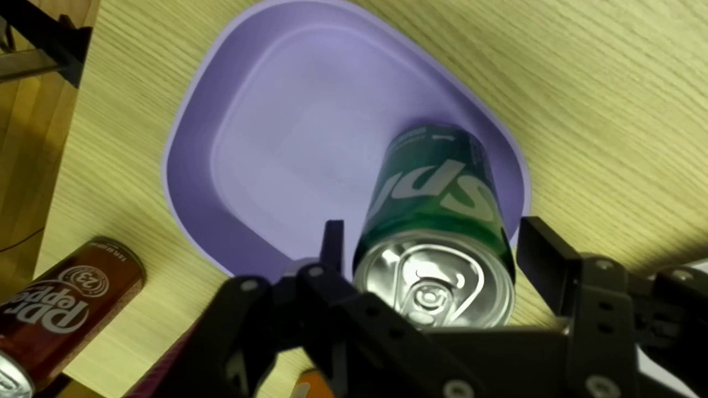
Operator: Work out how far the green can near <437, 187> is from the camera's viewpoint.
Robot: 5.7 inches
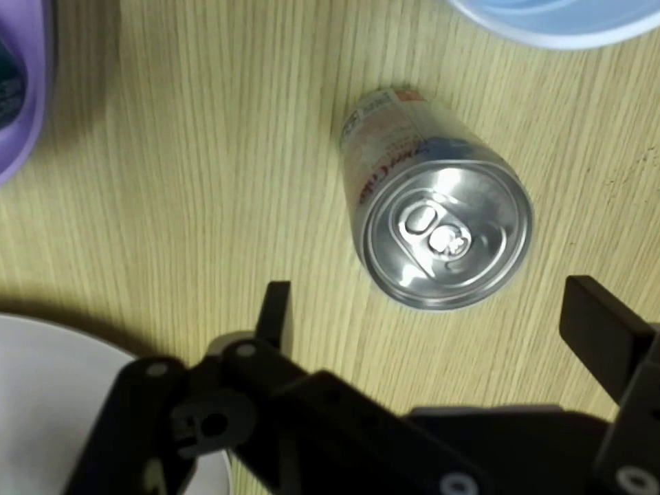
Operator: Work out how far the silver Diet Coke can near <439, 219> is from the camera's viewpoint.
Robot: 5.9 inches
